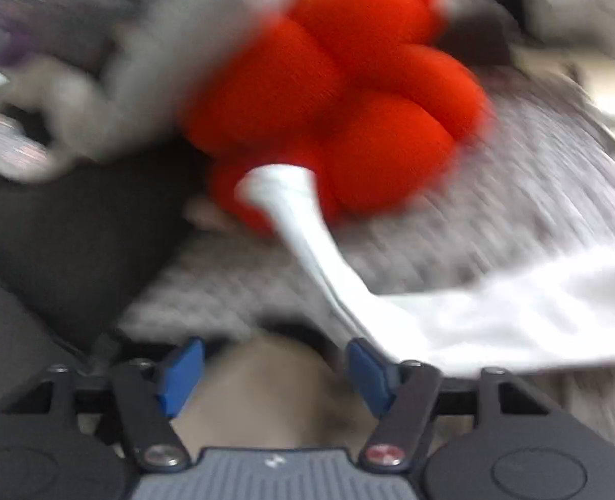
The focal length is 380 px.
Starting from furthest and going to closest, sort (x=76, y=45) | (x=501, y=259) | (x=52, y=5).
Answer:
(x=76, y=45) > (x=52, y=5) > (x=501, y=259)

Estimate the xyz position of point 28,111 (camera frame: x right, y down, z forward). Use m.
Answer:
(-0.390, -0.200, 0.402)

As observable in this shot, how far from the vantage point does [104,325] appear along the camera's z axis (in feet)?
1.459

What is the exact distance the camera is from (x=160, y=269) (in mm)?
477

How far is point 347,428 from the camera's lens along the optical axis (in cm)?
21.3

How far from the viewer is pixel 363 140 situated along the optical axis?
357mm

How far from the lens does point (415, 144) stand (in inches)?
14.16

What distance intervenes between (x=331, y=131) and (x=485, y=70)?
35.0 cm

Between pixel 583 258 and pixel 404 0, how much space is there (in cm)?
30.0

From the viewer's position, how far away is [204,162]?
537 millimetres

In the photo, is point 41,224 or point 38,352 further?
point 41,224

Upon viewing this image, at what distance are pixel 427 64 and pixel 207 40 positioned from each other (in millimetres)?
236

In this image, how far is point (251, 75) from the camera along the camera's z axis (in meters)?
0.338

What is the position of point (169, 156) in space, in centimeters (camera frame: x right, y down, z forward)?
(-19.7, -13.5, 50.7)

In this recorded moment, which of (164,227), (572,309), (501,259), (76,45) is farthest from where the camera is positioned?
(164,227)

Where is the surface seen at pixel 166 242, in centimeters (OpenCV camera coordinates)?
(-19.9, -1.1, 51.0)

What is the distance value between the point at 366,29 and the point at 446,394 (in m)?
0.340

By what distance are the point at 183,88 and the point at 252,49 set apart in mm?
95

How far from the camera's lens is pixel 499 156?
1.252 feet

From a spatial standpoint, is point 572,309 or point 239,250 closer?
point 572,309

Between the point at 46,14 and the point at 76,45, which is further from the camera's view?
the point at 76,45

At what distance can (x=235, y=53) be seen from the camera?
34.2 centimetres

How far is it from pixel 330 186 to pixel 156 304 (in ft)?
0.744
